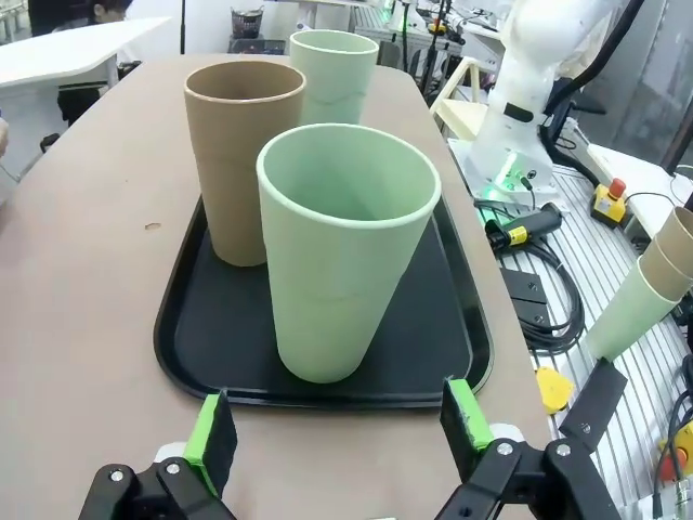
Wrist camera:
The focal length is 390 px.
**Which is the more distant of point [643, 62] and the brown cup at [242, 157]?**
point [643, 62]

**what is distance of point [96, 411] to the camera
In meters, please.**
around 0.228 m

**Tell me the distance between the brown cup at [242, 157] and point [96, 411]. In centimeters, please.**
around 20.8 cm

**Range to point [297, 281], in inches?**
around 7.3 in

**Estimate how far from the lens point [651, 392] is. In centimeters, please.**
around 45.3 cm

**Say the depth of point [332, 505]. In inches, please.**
around 8.5 in

